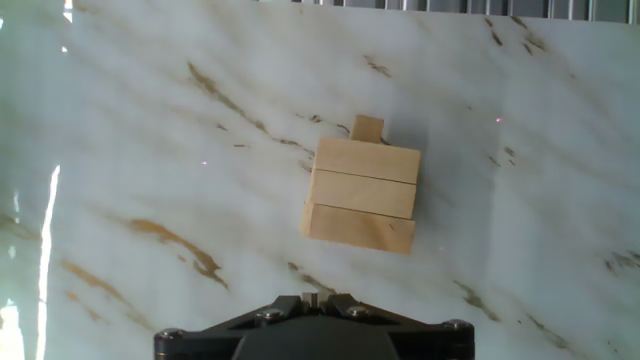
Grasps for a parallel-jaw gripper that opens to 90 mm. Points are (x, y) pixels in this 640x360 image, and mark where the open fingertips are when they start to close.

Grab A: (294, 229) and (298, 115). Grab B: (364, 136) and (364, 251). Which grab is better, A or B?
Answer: B

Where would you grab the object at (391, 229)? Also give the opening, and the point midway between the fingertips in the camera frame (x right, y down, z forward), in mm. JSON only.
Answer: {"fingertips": [[301, 183], [415, 202]], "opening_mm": 90, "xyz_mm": [28, 14, 353]}

